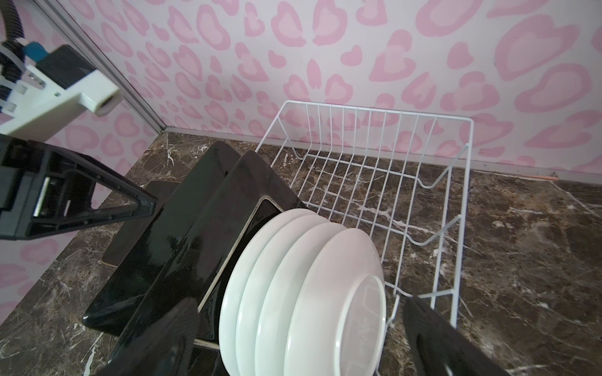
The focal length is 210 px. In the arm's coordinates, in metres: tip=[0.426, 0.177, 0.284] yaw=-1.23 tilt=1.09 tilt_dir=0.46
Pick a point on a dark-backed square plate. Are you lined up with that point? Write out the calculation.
Dark-backed square plate: at (113, 306)
Spot straight below the gripper: (328, 327)
Gap right in the picture ~ -0.187 m
Gap up in the picture ~ 0.014 m
Picture right, in the arm's axes = (cos(yaw), sin(yaw)) = (cos(-1.23), sin(-1.23)) = (0.334, -0.942)
Picture up, in the arm's axes = (-sin(yaw), cos(yaw)) = (0.942, 0.334)
Move = gap right * picture right + gap up * picture up = -0.187 * (0.334, -0.942) + 0.014 * (0.942, 0.334) = (-0.049, 0.181) m
Target = tip + move = (0.426, 0.177) + (-0.049, 0.181) = (0.377, 0.358) m
Length of the move = sqrt((-0.049)**2 + 0.181**2) = 0.188 m
Lined up (within 0.02 m)? 0.188 >= 0.02, so no
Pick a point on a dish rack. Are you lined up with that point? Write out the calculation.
Dish rack: at (364, 178)
Spot straight below the gripper: (328, 327)
Gap right in the picture ~ 0.079 m
Gap up in the picture ~ 0.262 m
Picture right, in the arm's axes = (cos(yaw), sin(yaw)) = (cos(-1.23), sin(-1.23)) = (0.334, -0.942)
Picture up, in the arm's axes = (-sin(yaw), cos(yaw)) = (0.942, 0.334)
Move = gap right * picture right + gap up * picture up = 0.079 * (0.334, -0.942) + 0.262 * (0.942, 0.334) = (0.273, 0.013) m
Target = tip + move = (0.426, 0.177) + (0.273, 0.013) = (0.699, 0.190) m
Length of the move = sqrt(0.273**2 + 0.013**2) = 0.273 m
Lined up (within 0.02 m)? 0.273 >= 0.02, so no
